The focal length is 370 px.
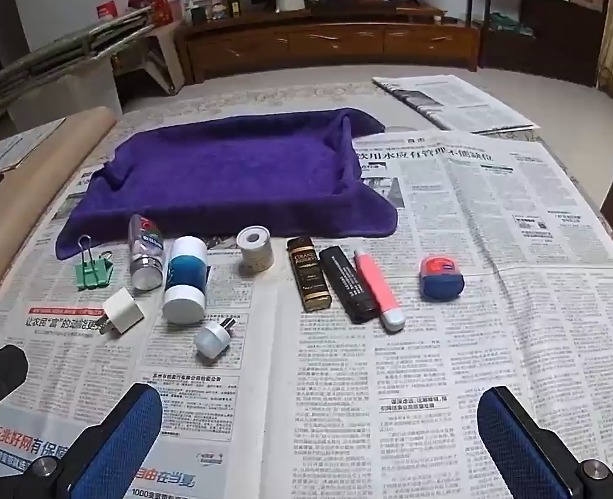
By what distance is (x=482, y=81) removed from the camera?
6.082 feet

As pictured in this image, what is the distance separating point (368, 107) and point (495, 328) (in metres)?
0.44

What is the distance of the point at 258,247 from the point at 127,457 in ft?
0.81

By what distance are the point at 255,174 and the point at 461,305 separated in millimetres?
282

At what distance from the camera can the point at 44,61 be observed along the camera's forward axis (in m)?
1.11

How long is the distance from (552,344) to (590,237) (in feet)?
0.58

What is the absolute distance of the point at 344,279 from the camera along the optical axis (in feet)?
1.00

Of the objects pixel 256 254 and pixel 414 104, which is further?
pixel 414 104

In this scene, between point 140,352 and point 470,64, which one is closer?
point 140,352

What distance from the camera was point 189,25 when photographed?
1.93m

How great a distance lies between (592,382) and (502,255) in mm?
148

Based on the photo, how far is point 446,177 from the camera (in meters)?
0.42

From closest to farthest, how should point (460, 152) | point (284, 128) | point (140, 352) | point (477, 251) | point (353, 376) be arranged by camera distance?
point (353, 376) < point (140, 352) < point (477, 251) < point (460, 152) < point (284, 128)

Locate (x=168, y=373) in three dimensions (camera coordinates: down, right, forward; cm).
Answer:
(9.5, -11.0, 26.7)

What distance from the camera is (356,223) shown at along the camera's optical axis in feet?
1.17

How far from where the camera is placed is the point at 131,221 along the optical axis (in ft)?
1.18

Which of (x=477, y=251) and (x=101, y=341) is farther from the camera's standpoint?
(x=477, y=251)

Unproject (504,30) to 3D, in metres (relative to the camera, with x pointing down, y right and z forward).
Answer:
(-1.444, 1.239, 1.846)

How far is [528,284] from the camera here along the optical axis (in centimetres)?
29.1

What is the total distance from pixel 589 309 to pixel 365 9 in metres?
2.12

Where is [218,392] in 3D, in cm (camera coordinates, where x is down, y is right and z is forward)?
(10.4, -6.6, 25.3)

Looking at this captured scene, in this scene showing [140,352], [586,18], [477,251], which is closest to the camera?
[140,352]

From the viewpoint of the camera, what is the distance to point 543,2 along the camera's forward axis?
168.5cm
